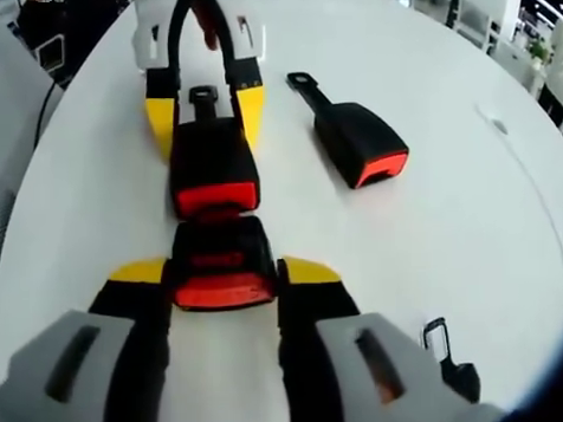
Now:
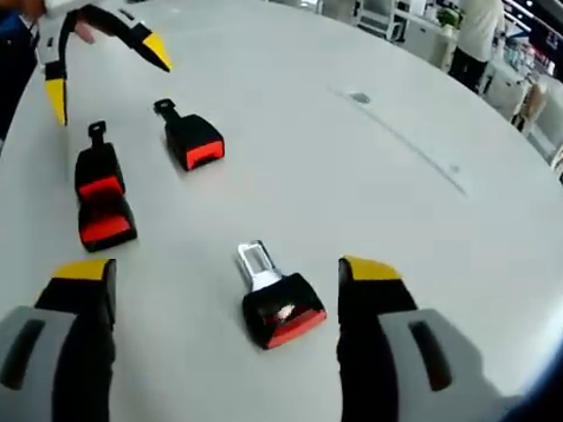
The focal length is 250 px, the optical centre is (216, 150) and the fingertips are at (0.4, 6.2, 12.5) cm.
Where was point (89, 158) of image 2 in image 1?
[199, 140]
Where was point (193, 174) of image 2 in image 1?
[359, 191]
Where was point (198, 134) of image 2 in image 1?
[373, 136]
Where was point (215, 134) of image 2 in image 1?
[398, 141]
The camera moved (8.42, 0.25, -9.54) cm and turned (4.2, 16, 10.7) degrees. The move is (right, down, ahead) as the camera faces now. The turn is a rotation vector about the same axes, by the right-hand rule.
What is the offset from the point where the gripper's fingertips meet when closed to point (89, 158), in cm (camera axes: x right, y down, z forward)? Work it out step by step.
In image 1: (199, 140)
Lens distortion: too large to triangulate
Depth by eye ≈ 24.8 cm
Right of the camera ≈ -13.9 cm
Down from the camera ≈ 0.9 cm
From the fingertips = (right, down, depth) − fingertips = (-13.9, 0.9, 24.8) − (0.4, 6.2, 12.5) = (-14.3, -5.3, 12.3) cm
Is that point where the fingertips would close? no
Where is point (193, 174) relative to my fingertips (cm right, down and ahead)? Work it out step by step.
In image 1: (359, 191)
Lens distortion: too large to triangulate
Depth by eye ≈ 26.8 cm
Right of the camera = (x − centre x) × depth ÷ focal length = (193 − 216) × 26.8 ÷ 250 = -2.5 cm
Down from the camera = (y − centre y) × depth ÷ focal length = (174 − 150) × 26.8 ÷ 250 = 2.6 cm
From the fingertips = (right, down, depth) − fingertips = (-2.5, 2.6, 26.8) − (0.4, 6.2, 12.5) = (-2.9, -3.6, 14.3) cm
Is that point where the fingertips would close? no
